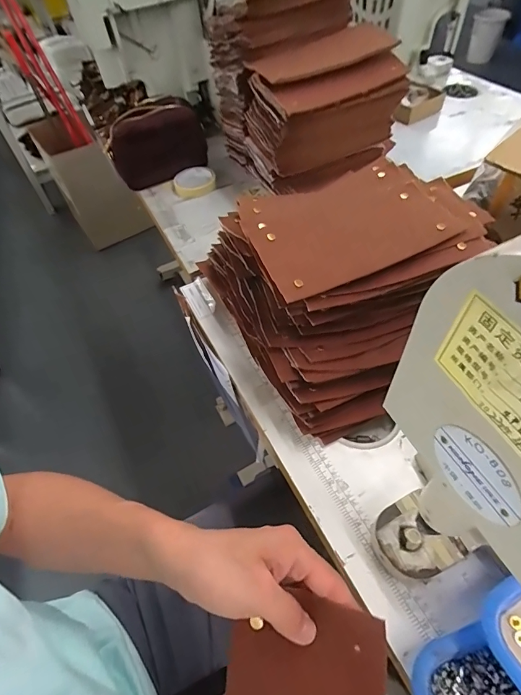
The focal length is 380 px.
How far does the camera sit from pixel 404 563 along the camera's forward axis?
0.365m

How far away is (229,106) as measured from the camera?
73.1cm

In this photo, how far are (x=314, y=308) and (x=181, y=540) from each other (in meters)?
0.274

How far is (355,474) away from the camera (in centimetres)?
45.0

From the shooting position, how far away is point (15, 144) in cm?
167.6

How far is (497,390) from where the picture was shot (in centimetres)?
15.5

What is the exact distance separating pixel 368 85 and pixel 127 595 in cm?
84.5

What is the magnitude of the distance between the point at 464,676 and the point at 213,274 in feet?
1.816

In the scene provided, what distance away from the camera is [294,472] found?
457 millimetres

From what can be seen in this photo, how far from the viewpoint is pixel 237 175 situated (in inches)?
31.89

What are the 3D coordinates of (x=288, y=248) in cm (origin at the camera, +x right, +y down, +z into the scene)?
(3.3, -11.9, 46.1)

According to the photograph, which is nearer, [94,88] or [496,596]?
[496,596]

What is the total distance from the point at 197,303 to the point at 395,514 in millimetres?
416

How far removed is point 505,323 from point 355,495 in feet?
1.139

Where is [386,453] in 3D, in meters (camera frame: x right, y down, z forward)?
(0.152, 0.127, 0.462)

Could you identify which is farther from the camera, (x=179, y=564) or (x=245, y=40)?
(x=245, y=40)

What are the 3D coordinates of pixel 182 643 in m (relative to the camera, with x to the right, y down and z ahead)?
(-0.093, 0.355, 0.459)

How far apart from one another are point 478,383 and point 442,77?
48.38 inches

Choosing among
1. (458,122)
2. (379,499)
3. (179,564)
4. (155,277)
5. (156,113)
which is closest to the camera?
(179,564)

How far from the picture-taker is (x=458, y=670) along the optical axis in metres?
0.330

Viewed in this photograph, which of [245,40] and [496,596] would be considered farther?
[245,40]

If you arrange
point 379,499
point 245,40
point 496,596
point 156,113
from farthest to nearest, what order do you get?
point 156,113
point 245,40
point 379,499
point 496,596

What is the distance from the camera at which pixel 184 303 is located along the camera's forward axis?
1.985 feet
